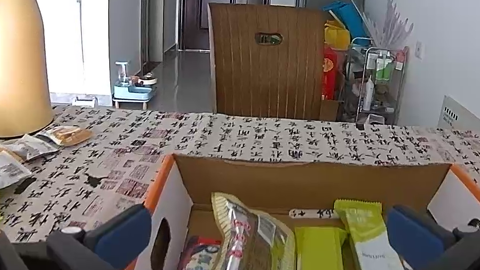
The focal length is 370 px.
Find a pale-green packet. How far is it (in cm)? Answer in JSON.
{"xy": [369, 241], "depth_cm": 33.7}
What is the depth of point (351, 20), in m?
2.591
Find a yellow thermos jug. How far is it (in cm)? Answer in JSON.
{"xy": [12, 48], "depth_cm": 47.9}
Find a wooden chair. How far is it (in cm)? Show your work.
Pixel: (272, 60)
Edges: (211, 58), (322, 64)
Size in the image = √((322 − 211)² + (64 − 58)²) = 111 px
True size ≈ 37.2 cm
Depth = focal length × true size ÷ size in the image = 370 × 37.2 ÷ 111 = 124.0 cm
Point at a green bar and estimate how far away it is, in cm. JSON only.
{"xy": [322, 261], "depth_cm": 29.2}
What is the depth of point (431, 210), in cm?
41.1
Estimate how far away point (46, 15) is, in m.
2.423
